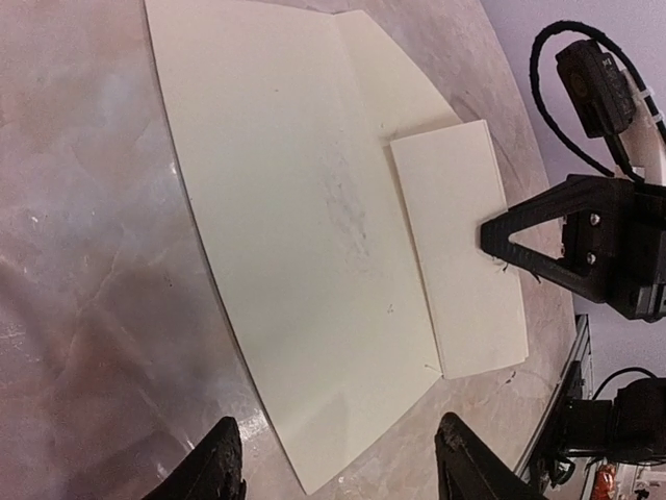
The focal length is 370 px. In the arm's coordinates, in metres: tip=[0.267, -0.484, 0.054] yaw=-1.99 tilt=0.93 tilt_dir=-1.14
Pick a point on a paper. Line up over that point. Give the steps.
Paper: pixel (447, 166)
Where the gripper would land: (258, 405)
Error right in the picture: about 0.090 m
Error up in the picture: about 0.109 m
Picture right, in the arm's axes = (cos(yaw), sin(yaw)) = (cos(-1.99), sin(-1.99)) = (-0.407, -0.913)
Picture up, in the arm's axes = (-sin(yaw), cos(yaw)) = (0.913, -0.407)
Move = error right * picture right + error up * picture up = 0.090 * (-0.407, -0.913) + 0.109 * (0.913, -0.407) = (0.063, -0.127) m
New position = tip + move = (0.267, -0.484) + (0.063, -0.127) = (0.330, -0.611) m
Distance to move = sqrt(0.063^2 + (-0.127)^2) = 0.142 m
Lined up already (within 0.02 m)? 0.142 >= 0.02, so no
